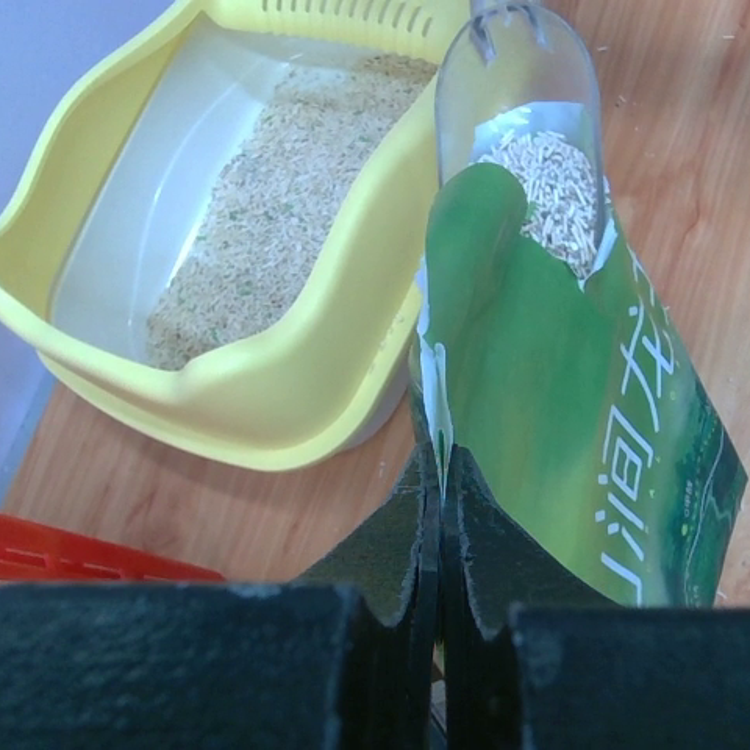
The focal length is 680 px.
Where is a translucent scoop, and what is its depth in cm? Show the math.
Position in the image: (516, 82)
Edge pixels: (436, 128), (598, 118)
Apparent size = √((598 − 436)² + (128 − 118)²) = 162 px
Real size ≈ 5.8 cm
Distance from the camera = focal length × real size / apparent size = 680 × 5.8 / 162 = 24.3 cm
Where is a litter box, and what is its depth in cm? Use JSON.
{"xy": [286, 394], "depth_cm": 34.0}
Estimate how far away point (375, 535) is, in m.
0.10
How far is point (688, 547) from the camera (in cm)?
26.5
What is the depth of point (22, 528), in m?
0.30
